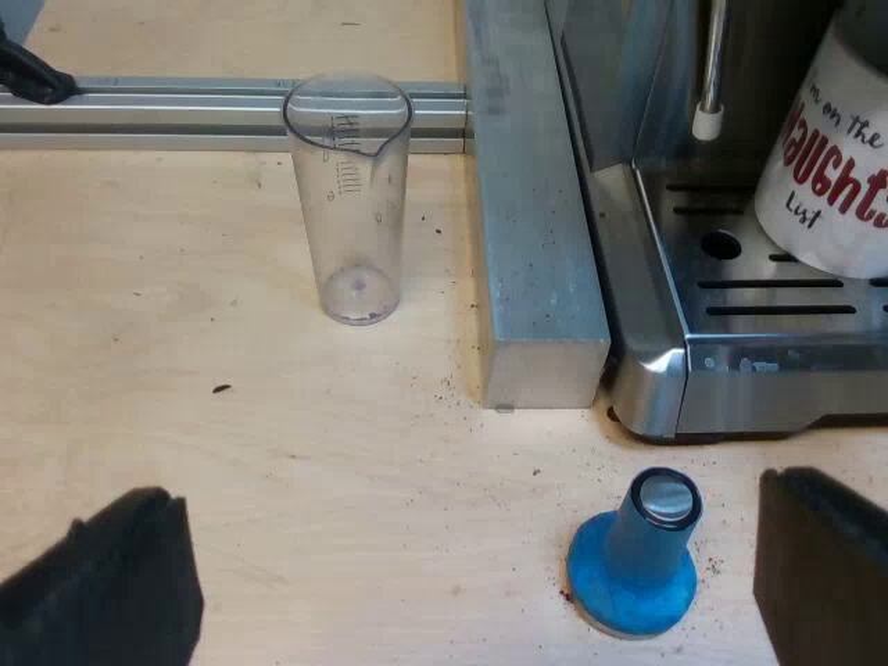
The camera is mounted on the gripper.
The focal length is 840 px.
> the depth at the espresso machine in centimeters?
39.4 centimetres
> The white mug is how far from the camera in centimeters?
33.8 centimetres
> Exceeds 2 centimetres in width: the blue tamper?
yep
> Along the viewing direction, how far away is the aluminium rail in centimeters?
46.6 centimetres
